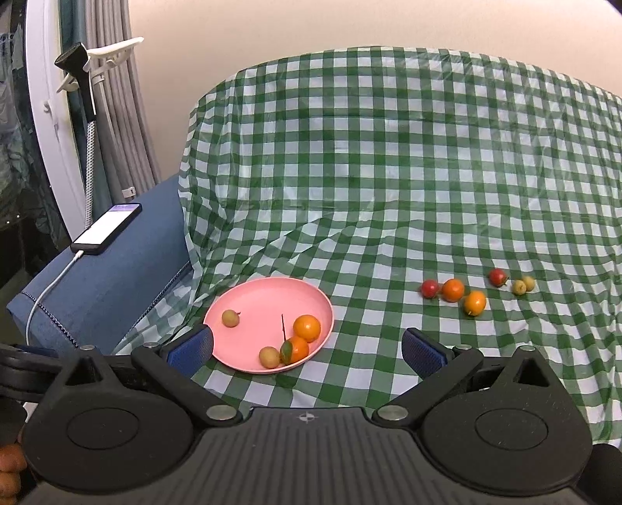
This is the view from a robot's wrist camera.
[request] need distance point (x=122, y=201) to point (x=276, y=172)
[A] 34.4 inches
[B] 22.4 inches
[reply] [B]
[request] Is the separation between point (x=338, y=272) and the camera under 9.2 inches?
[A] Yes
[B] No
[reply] [B]
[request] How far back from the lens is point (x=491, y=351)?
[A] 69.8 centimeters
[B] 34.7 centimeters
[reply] [B]
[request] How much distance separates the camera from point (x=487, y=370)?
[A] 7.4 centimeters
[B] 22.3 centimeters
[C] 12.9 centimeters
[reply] [A]
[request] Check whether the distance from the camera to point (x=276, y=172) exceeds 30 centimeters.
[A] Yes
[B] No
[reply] [A]
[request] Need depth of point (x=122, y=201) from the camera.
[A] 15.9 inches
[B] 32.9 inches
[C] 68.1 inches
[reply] [B]
